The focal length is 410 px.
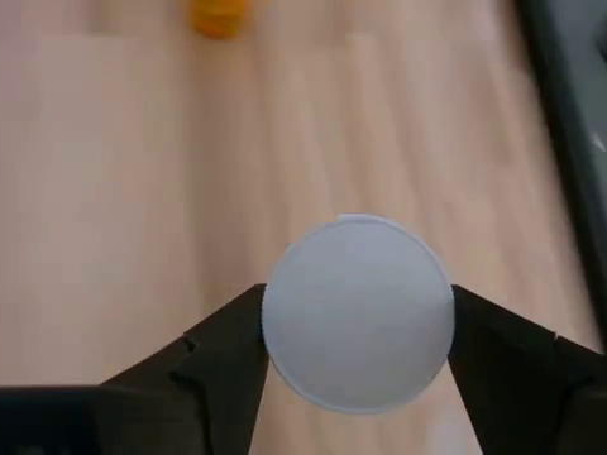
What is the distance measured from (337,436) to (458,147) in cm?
20.6

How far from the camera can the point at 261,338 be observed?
0.089 metres

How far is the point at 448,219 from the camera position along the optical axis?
0.273 metres

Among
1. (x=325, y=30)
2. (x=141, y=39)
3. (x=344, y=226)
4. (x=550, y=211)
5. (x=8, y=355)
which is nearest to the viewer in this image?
(x=344, y=226)

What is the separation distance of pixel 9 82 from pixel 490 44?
12.64 inches

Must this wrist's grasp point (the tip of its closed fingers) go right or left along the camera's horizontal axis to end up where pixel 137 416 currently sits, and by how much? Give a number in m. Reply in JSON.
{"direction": "left", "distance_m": 0.033}

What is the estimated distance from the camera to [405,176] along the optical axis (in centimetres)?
27.0

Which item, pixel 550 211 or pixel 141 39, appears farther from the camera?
pixel 550 211

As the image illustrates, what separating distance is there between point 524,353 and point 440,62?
0.278m

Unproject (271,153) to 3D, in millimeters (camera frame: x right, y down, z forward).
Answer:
(-19, -45, 247)

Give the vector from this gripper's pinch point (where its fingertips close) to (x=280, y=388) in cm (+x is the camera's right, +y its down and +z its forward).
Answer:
(-2.8, 6.9, 11.5)

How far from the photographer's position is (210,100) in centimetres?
24.4

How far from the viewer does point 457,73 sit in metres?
0.299

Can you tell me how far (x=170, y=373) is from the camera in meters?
0.061

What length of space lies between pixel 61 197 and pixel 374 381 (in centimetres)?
19.2

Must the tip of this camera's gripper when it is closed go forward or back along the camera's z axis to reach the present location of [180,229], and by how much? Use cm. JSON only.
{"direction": "forward", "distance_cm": 11.7}

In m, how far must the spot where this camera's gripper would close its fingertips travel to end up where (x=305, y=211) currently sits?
0.142

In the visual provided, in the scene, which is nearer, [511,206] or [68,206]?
[68,206]

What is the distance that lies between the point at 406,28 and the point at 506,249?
0.175 m

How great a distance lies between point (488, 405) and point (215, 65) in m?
0.234

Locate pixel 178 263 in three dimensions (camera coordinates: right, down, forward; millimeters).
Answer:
(-67, 19, 222)

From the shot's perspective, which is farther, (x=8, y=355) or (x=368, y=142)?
(x=368, y=142)

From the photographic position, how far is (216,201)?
0.234 metres

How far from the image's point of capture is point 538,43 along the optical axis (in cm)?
31.8

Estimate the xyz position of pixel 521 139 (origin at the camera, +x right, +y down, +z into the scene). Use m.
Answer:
(0.167, -0.067, 0.304)

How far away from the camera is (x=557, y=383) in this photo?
0.059 m

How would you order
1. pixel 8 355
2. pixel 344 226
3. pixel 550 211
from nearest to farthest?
pixel 344 226
pixel 8 355
pixel 550 211
